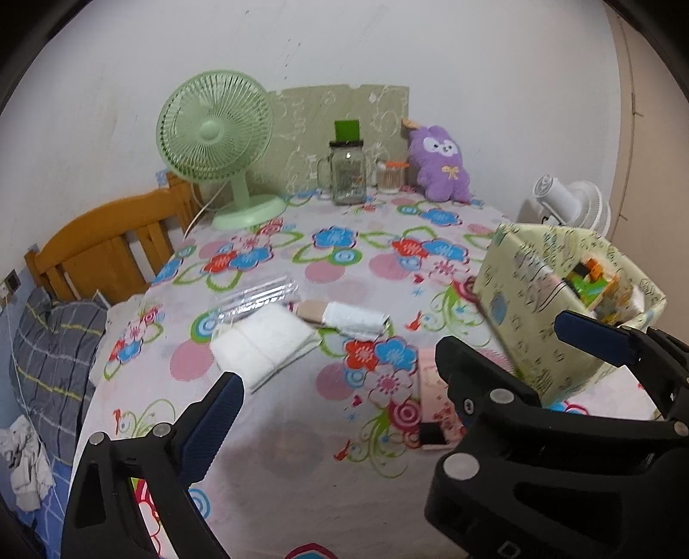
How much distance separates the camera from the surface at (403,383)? 212 mm
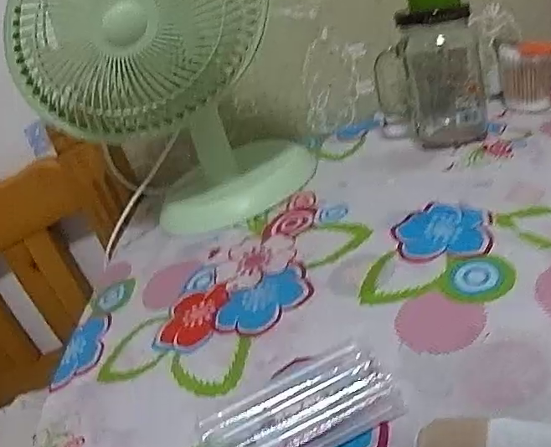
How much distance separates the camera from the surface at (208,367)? 319 mm
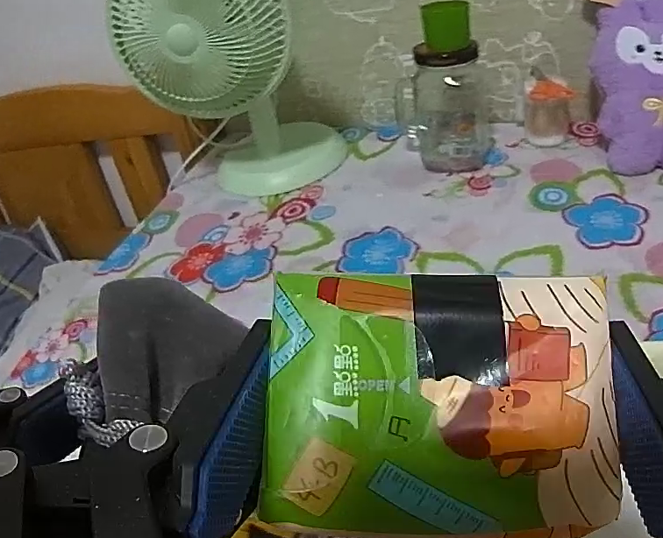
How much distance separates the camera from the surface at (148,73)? 536 mm
